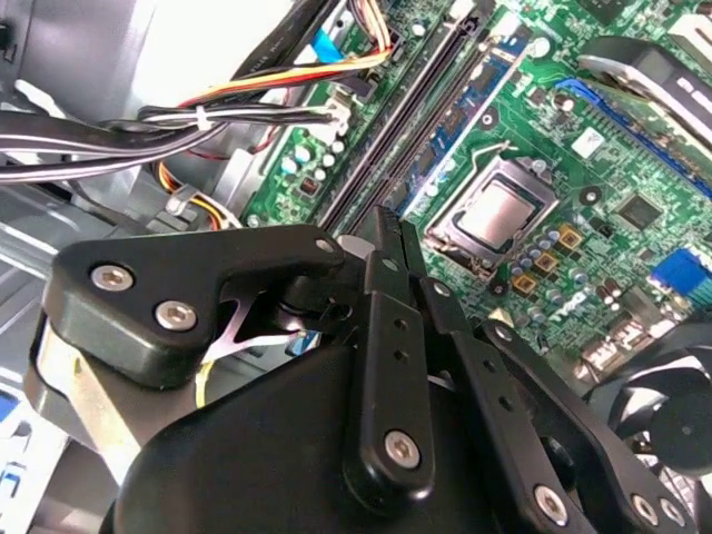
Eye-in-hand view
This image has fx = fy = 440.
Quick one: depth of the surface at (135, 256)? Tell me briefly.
7.9 centimeters or so.

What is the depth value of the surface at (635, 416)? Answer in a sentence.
The camera is 23.0 centimeters from the surface at (635, 416).

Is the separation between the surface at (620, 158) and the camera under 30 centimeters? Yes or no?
Yes.

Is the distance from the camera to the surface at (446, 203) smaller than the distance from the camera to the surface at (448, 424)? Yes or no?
No.

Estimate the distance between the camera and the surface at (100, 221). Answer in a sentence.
The surface at (100, 221) sits about 26.4 centimeters away.

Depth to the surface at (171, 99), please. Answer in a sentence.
I'd say 24.1 centimeters.

